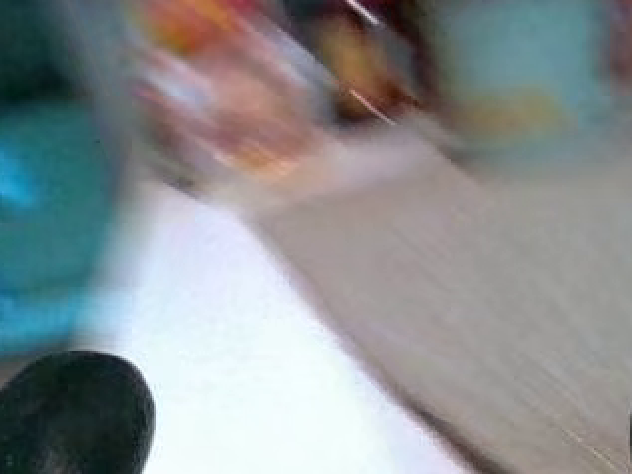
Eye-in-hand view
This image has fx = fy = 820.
[INFO] the spot at x=467, y=343 z distance from camera: 7.8 inches
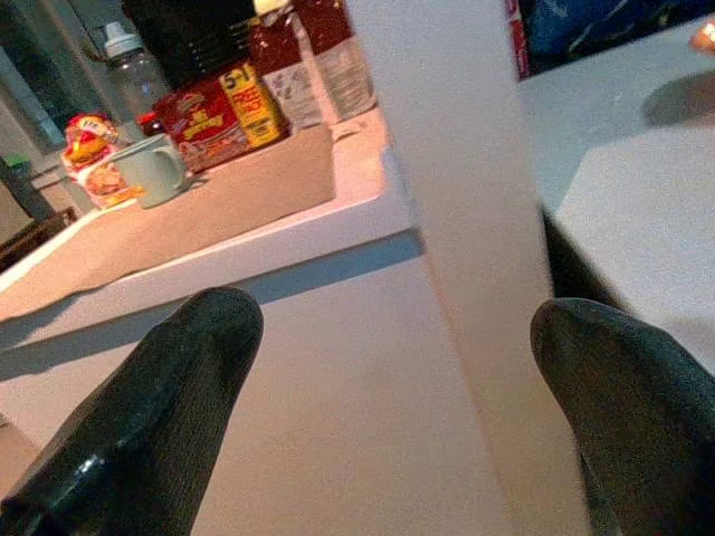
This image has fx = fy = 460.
[INFO] the spot at x=257, y=150 z distance from camera: 28.2 inches
